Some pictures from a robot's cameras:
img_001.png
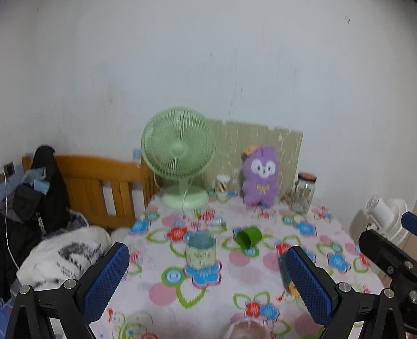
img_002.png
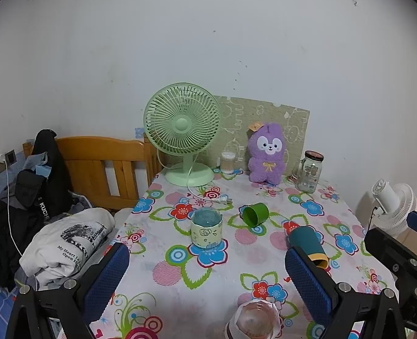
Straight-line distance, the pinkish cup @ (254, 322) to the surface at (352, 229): 458 mm.
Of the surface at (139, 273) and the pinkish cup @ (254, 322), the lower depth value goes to the pinkish cup @ (254, 322).
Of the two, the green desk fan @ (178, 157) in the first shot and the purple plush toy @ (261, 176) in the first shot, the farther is the purple plush toy.
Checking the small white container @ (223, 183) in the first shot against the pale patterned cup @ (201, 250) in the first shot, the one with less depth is the pale patterned cup.
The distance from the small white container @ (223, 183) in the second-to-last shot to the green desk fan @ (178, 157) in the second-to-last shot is 256 mm.
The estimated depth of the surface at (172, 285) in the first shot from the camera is 319 mm.
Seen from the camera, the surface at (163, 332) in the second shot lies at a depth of 195 mm.
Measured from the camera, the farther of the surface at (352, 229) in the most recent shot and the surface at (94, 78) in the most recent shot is the surface at (94, 78) in the most recent shot.
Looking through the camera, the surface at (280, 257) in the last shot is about 349 mm away.
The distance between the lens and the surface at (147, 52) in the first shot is 614 mm.
